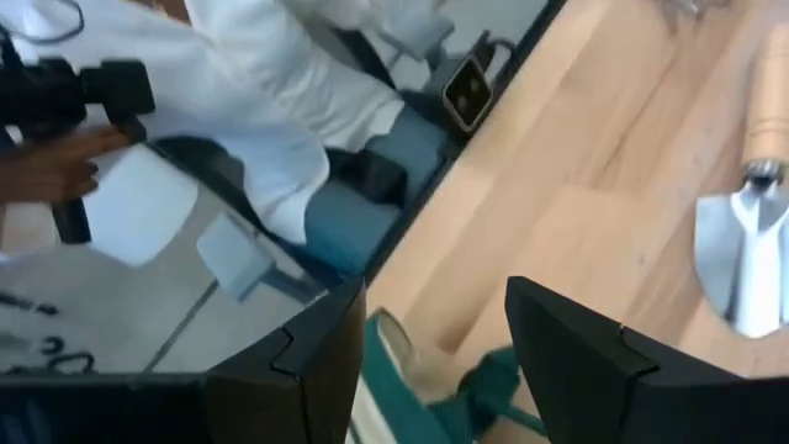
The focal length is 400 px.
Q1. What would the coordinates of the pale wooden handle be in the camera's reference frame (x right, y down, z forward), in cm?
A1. (18.6, -5.8, 19.9)

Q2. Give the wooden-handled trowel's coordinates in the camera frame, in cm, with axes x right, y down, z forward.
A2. (16.0, 0.9, 18.5)

